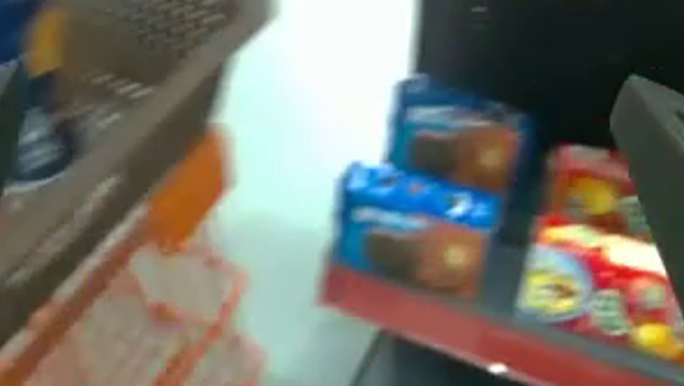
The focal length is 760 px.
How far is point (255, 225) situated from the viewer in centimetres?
141.2

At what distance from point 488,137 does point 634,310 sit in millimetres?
203

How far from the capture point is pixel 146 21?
1.463 ft

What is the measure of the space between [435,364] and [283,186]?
514mm

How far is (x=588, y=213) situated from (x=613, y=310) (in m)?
0.115

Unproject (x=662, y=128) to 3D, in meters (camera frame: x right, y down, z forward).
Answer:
(0.047, -0.010, 0.119)

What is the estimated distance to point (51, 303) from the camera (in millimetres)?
360

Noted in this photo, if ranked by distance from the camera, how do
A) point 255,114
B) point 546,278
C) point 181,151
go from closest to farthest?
point 181,151 < point 546,278 < point 255,114

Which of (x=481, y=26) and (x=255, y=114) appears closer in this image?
(x=481, y=26)

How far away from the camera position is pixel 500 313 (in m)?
0.705

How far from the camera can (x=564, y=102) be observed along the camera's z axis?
0.780 meters

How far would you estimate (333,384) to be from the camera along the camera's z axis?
1215 mm

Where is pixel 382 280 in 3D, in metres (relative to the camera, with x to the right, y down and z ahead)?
(0.036, 0.081, 0.730)

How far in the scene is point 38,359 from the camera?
0.360 meters

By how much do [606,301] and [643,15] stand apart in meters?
0.252

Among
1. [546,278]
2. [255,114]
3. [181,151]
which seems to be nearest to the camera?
[181,151]

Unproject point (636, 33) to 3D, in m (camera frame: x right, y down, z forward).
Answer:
(0.261, -0.143, 0.704)

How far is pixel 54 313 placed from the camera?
0.364 metres

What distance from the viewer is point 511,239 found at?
0.750m

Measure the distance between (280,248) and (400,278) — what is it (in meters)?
0.667

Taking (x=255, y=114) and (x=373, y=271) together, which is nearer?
(x=373, y=271)

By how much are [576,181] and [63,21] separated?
48.9 centimetres
